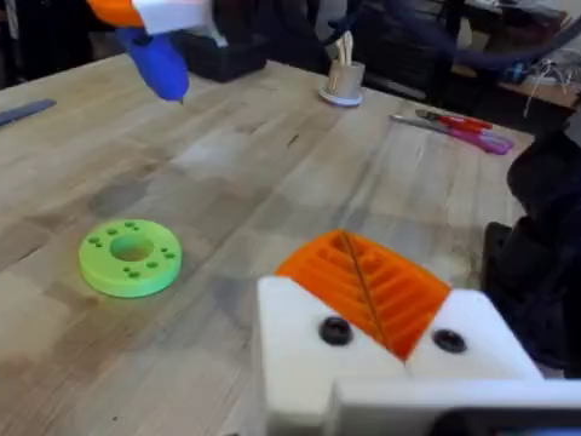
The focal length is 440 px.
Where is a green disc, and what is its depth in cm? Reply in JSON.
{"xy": [128, 248], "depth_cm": 40.8}
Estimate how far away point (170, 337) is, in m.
0.342
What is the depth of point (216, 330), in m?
0.354
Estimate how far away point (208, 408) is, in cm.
30.0
